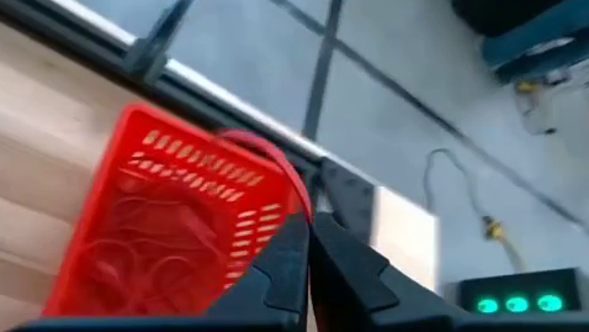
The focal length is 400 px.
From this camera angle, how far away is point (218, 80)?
141.3 centimetres

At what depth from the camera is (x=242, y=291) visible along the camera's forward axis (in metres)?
0.063

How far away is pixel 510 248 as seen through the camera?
90.71 inches

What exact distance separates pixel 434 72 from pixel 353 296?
8.463 feet

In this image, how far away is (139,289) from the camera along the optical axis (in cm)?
22.9

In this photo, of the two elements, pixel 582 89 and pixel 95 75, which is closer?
pixel 95 75

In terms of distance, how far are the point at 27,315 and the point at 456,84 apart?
2.710m

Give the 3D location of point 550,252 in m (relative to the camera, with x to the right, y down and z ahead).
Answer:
(1.602, 0.542, 2.595)

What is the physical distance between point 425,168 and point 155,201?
6.363ft

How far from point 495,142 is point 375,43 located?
3.671ft

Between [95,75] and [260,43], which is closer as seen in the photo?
[95,75]

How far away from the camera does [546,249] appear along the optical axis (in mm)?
2573

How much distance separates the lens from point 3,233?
7.83 inches

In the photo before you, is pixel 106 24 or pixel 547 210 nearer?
pixel 106 24

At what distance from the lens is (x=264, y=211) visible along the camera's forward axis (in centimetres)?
26.4

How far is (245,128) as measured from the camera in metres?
0.298

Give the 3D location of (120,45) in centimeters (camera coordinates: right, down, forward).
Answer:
(-11.4, -7.9, 25.4)
